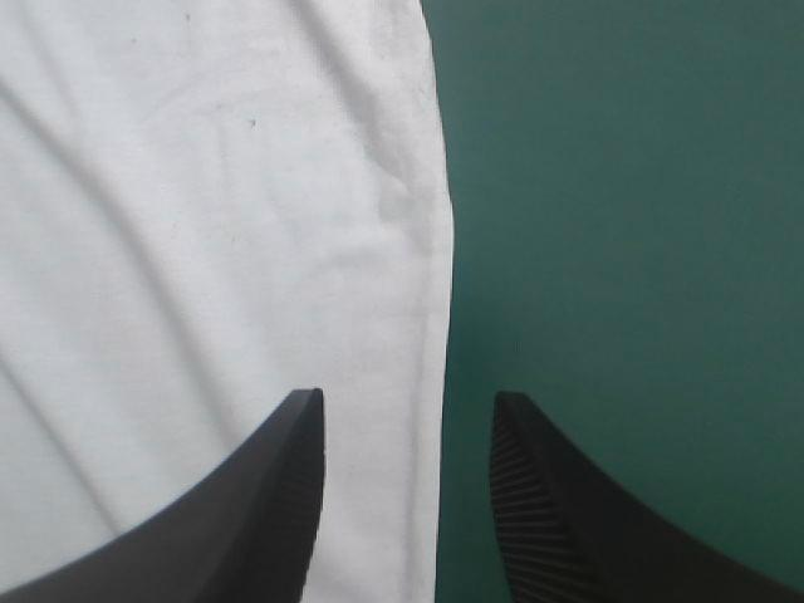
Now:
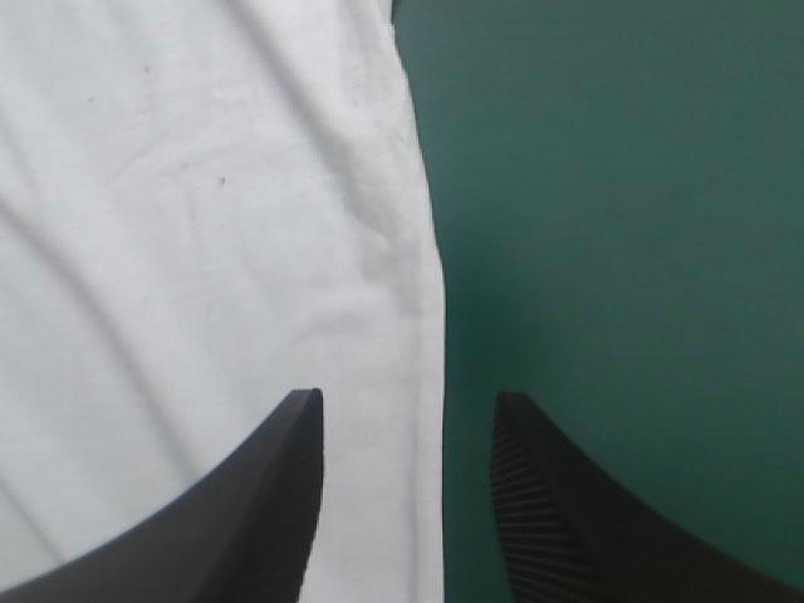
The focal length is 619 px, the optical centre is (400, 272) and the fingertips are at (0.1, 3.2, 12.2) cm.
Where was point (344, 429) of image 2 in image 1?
[356, 354]
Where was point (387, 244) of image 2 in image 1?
[404, 187]
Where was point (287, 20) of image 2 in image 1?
out of view
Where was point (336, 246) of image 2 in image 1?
[355, 189]
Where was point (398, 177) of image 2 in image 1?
[418, 126]
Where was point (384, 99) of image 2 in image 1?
[409, 55]
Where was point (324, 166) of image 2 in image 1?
[349, 115]
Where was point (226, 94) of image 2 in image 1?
[261, 44]
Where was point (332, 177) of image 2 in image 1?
[355, 125]
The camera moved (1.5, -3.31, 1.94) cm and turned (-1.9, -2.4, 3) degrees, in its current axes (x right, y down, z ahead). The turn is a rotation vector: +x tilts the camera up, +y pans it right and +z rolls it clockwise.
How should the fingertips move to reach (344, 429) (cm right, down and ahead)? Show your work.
In image 1: (356, 354)
Lens distortion: small
With the camera's turn undone = (356, 354) rotated by (1.9, 2.4, -3) degrees = (386, 335)
Disparity in y = 335 − 429 = -94 px
Pixels from centre = 335 − 272 = 63 px
Depth = (focal length × move down − pixels from centre × move ahead) / disparity = (619 × (-3.31) − 63 × 1.94) / (-94) = (-2048.89 − 122.22) / (-94) = -2171.11 / (-94) = 23.1 cm
Right of the camera = (x − centre x) × depth / focal length = (344 − 400) × 23.1 / 619 = -2.1 cm
Down from the camera = (y − centre y) × depth / focal length = (429 − 272) × 23.1 / 619 = 5.9 cm
From the fingertips = (right, down, depth) − fingertips = (-2.1, 5.9, 23.1) − (0.1, 3.2, 12.2) = (-2.2, 2.7, 10.9) cm
Is that point where the fingertips would close? no
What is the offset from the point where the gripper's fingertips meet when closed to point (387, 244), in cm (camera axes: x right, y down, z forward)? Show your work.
In image 1: (404, 187)
Lens distortion: small
With the camera's turn undone = (404, 187) rotated by (1.9, 2.4, -3) degrees = (425, 165)
Disparity in y = 165 − 244 = -79 px
Pixels from centre = 165 − 272 = -107 px
Depth = (focal length × move down − pixels from centre × move ahead) / disparity = (619 × (-3.31) − (-107) × 1.94) / (-79) = (-2048.89 − (-207.58)) / (-79) = -1841.31 / (-79) = 23.3 cm
Right of the camera = (x − centre x) × depth / focal length = (387 − 400) × 23.3 / 619 = -0.5 cm
Down from the camera = (y − centre y) × depth / focal length = (244 − 272) × 23.3 / 619 = -1.1 cm
From the fingertips = (right, down, depth) − fingertips = (-0.5, -1.1, 23.3) − (0.1, 3.2, 12.2) = (-0.6, -4.3, 11.1) cm
Is that point where the fingertips would close? no
